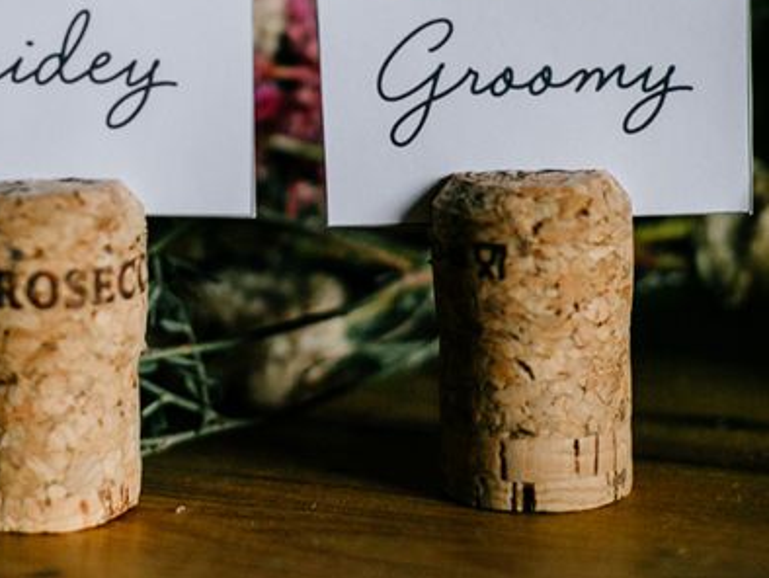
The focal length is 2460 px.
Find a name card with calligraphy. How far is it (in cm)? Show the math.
Location: (537, 90)
Opposite edges: (326, 94), (748, 82)
Apparent span = √((748 − 326)² + (94 − 82)²) = 422 px
Physical span ≈ 5.8 cm
Distance from the camera = focal length × physical span / apparent span = 2460 × 5.8 / 422 = 33.8 cm
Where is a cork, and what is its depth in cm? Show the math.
Location: (41, 348)
Opposite edges: (38, 180), (45, 528)
Apparent span = √((45 − 38)² + (528 − 180)²) = 348 px
Physical span ≈ 4.5 cm
Distance from the camera = focal length × physical span / apparent span = 2460 × 4.5 / 348 = 31.8 cm
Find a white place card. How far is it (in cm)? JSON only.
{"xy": [36, 84], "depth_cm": 33.7}
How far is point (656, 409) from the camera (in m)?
0.372
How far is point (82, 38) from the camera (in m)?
0.338
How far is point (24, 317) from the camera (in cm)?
31.8
